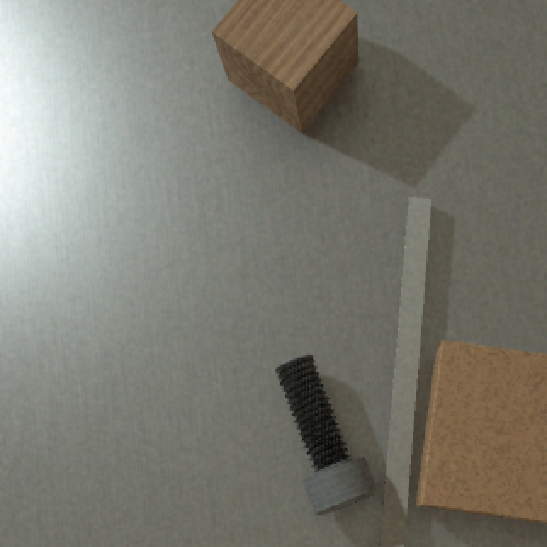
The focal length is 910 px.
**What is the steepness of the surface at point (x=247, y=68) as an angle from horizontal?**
approx. 89 degrees

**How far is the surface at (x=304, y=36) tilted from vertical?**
approx. 90 degrees

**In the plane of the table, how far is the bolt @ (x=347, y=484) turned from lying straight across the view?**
approx. 70 degrees

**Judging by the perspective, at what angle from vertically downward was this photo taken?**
approx. 16 degrees

